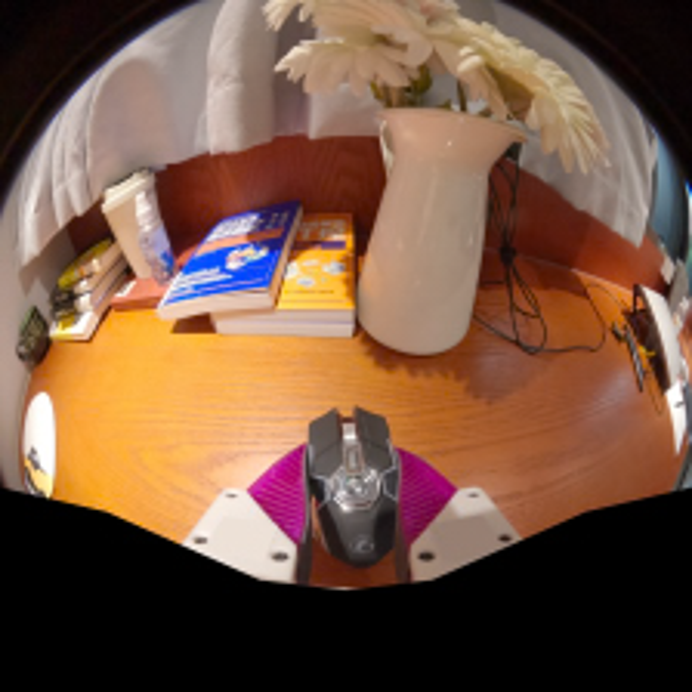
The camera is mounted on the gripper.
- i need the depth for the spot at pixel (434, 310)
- It's roughly 223 mm from the lens.
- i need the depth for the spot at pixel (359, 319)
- It's roughly 271 mm from the lens.
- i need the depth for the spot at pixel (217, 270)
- It's roughly 266 mm from the lens.
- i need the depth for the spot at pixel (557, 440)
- It's roughly 196 mm from the lens.
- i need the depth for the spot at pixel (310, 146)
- It's roughly 297 mm from the lens.
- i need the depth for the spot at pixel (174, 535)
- It's roughly 142 mm from the lens.
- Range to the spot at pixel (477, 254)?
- 201 mm, roughly.
